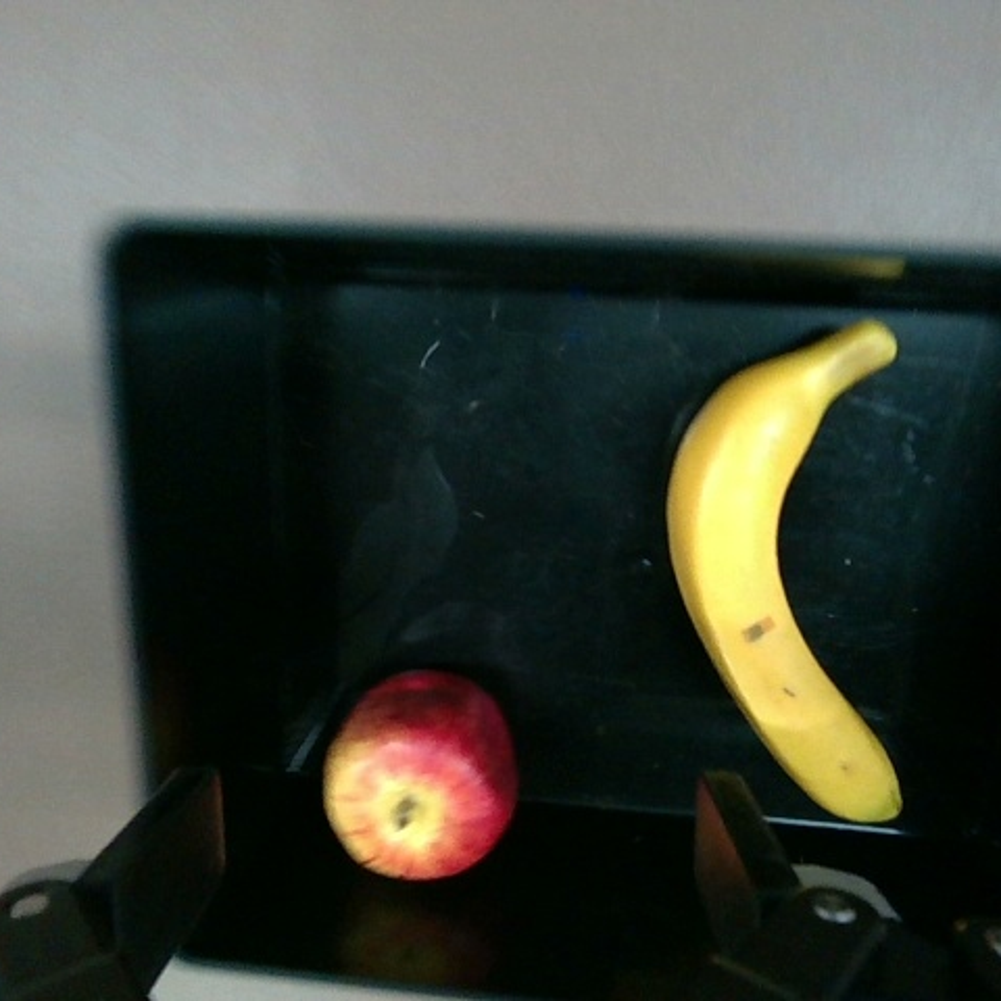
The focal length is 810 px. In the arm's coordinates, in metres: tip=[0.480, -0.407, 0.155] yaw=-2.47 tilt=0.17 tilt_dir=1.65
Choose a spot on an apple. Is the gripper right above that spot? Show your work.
Apple: pixel (422, 774)
Where the gripper would land: (523, 570)
Error right in the image ≈ -0.031 m
Error up in the image ≈ -0.056 m
Image right, in the arm's axes = (cos(yaw), sin(yaw)) = (cos(-2.47), sin(-2.47)) = (-0.783, -0.622)
Image up, in the arm's axes = (-sin(yaw), cos(yaw)) = (0.622, -0.783)
Move = error right · image right + error up · image up = -0.031 · (-0.783, -0.622) + (-0.056) · (0.622, -0.783) = (-0.011, 0.063) m
Target = tip + move = (0.480, -0.407) + (-0.011, 0.063) = (0.469, -0.344) m
Distance to move = √((-0.011)² + 0.063²) = 0.064 m
Lined up (within 0.02 m)? 0.064 ≥ 0.02, so no
